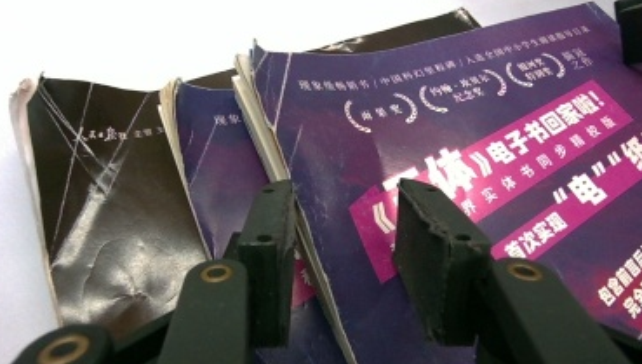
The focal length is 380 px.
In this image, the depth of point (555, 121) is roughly 149 mm.
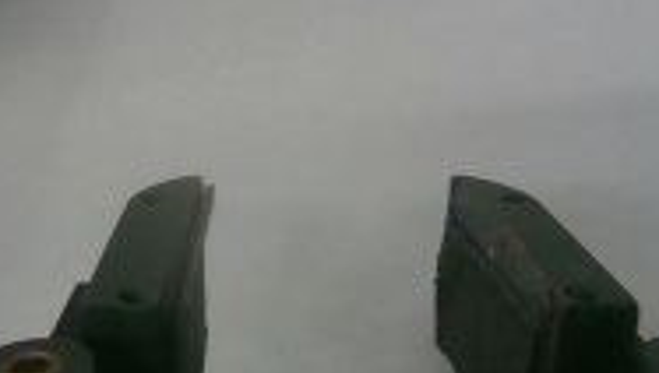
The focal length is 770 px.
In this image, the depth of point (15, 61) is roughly 211 mm.
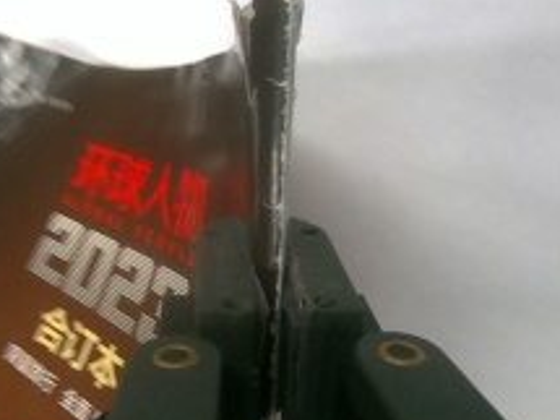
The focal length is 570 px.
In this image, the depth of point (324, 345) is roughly 78 mm.
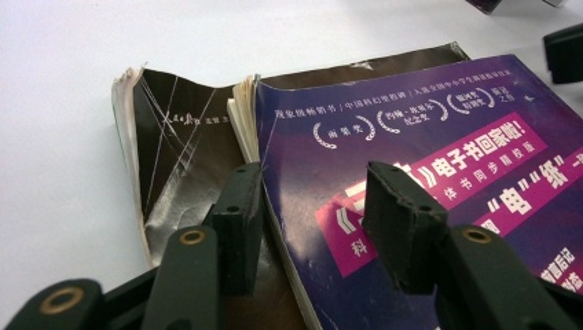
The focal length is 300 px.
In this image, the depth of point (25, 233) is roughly 101 mm.
